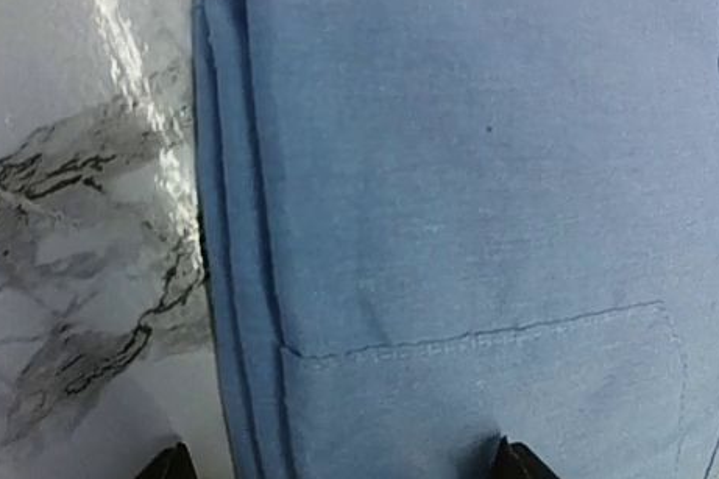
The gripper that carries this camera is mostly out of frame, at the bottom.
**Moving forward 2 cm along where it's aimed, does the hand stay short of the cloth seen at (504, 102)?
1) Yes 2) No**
1

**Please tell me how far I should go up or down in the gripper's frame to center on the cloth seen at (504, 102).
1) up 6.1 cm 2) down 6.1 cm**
1

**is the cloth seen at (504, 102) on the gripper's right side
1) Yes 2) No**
1

